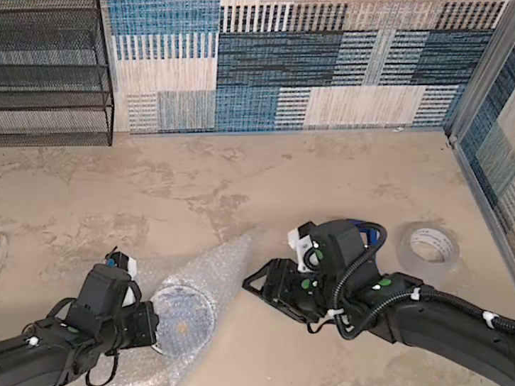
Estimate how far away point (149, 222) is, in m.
1.084
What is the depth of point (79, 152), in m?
1.217
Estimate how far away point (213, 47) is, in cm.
109.9
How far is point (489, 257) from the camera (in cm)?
104.4
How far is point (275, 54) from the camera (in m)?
1.116
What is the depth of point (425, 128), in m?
1.270
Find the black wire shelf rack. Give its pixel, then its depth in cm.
(1, 65), 112.1 cm
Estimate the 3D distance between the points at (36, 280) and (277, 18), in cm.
68.3
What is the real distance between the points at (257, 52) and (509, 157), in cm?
55.1
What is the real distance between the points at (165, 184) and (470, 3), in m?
0.688
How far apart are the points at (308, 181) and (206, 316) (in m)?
0.414
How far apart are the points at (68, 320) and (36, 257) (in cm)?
34.3
